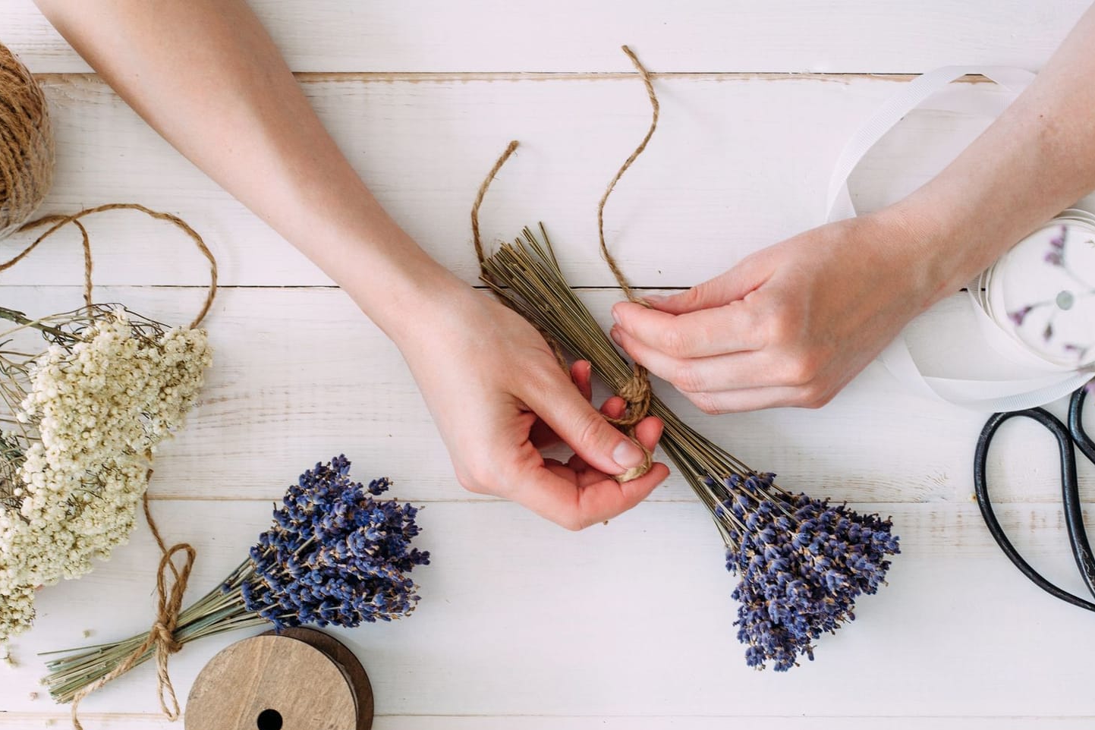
Work out how far the twine bow located at (x=155, y=639) is from the dried lavender bundle located at (x=741, y=501).
Answer: 27.2 cm
Please tell me how long the dried lavender bundle located at (x=741, y=501) is.
Answer: 21.5 cm
